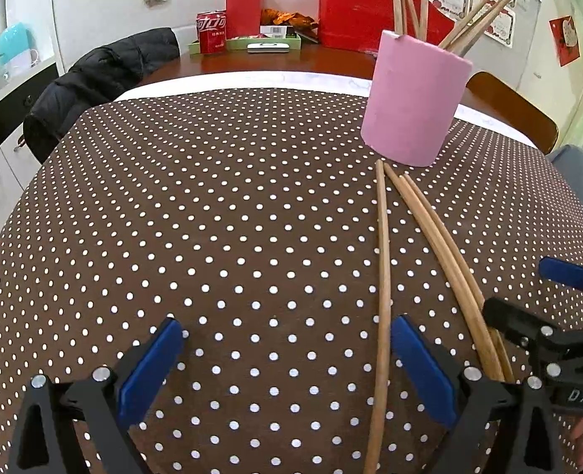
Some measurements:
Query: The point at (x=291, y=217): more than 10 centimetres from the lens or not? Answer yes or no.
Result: Yes
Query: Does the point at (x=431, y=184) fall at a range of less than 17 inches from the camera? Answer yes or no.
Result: Yes
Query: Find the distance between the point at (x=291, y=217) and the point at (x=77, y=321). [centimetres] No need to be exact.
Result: 14 centimetres
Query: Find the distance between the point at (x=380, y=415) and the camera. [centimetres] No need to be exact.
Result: 9 centimetres
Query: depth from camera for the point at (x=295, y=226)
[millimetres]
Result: 153 millimetres
